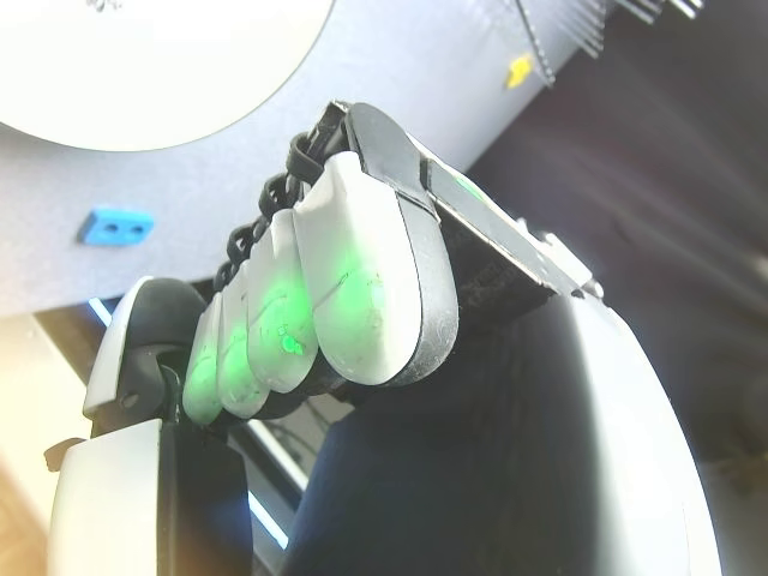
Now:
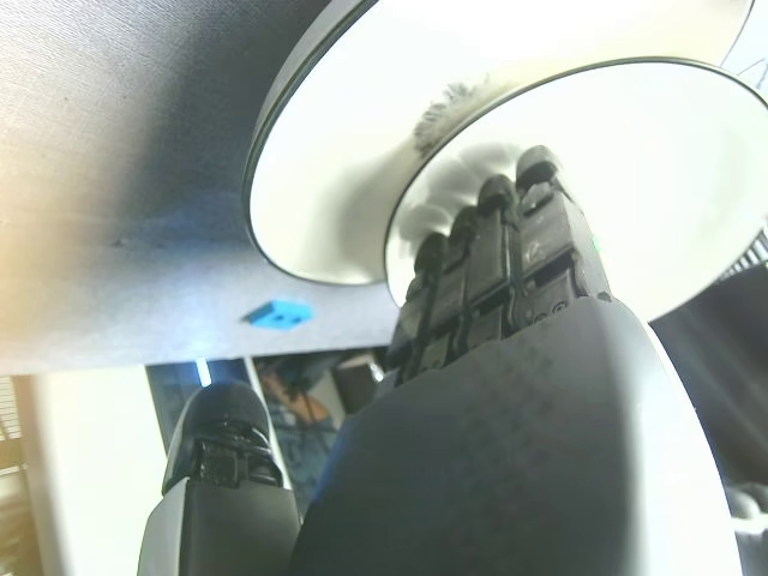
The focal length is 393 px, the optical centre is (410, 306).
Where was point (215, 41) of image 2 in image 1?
out of view
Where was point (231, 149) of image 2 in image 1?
out of view
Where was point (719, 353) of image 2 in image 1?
[612, 174]
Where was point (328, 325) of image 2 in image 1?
[193, 240]
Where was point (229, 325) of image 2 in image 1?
[69, 251]
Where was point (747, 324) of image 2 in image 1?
[628, 137]
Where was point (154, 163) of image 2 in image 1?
out of view
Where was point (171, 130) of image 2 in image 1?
out of view
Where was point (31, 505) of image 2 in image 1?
[15, 520]
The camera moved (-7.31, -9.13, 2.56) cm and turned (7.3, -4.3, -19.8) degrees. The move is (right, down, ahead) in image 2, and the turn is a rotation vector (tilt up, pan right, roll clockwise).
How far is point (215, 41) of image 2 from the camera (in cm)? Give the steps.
In image 1: out of view, so can't triangulate
Depth ≈ 9.8 cm
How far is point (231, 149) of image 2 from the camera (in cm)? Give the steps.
In image 1: out of view, so can't triangulate
Depth ≈ 13.2 cm
